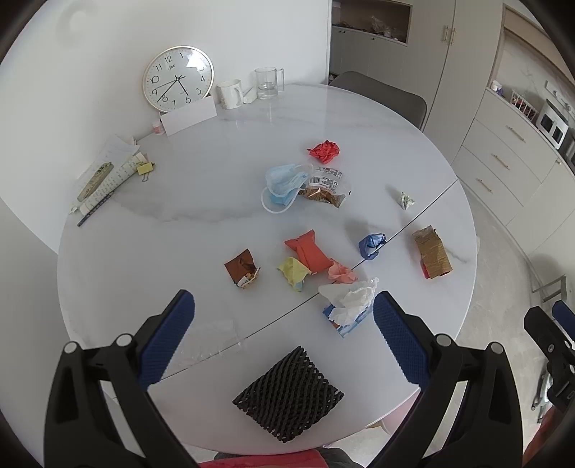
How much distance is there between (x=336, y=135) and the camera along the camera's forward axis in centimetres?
59.0

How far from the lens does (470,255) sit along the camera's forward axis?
36.5 centimetres

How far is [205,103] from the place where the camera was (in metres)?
0.623

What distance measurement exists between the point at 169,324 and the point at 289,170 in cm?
43.9

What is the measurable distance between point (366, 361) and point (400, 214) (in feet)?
1.002

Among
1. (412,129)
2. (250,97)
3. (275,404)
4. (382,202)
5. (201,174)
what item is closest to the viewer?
(275,404)

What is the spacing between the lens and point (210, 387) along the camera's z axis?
267 millimetres

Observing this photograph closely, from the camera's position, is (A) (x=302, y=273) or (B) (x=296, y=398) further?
(A) (x=302, y=273)

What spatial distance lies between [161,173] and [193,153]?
0.109m

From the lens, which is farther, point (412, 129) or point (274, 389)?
point (412, 129)

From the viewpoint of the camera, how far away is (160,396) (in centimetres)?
24.9

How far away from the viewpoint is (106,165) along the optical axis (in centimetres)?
54.3

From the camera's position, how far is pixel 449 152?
151.3 cm

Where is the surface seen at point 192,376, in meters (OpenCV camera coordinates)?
(-0.143, 0.222, 0.274)

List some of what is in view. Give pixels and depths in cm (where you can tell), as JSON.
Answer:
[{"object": "blue pack", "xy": [354, 324], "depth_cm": 28.5}, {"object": "mug", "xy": [230, 94], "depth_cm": 65.4}, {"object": "orange packet", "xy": [309, 250], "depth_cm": 36.4}, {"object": "face mask", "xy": [284, 182], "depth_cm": 45.5}, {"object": "brown bag", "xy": [431, 256], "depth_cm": 33.5}, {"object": "black foam net", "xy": [288, 403]}]

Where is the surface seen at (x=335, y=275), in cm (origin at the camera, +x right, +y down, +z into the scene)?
(8.3, 6.4, 34.0)

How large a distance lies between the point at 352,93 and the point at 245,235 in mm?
815

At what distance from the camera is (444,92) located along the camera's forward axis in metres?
1.203
